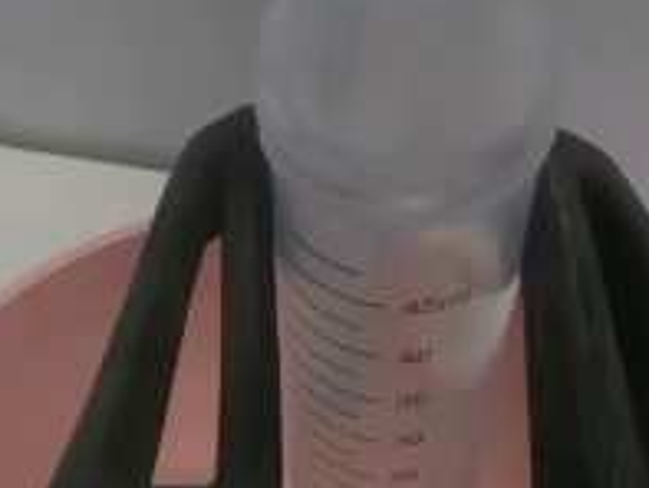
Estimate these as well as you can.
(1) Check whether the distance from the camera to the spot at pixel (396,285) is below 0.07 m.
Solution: nope
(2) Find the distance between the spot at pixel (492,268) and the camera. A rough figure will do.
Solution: about 0.12 m
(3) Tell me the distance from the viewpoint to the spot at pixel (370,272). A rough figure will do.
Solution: about 0.12 m
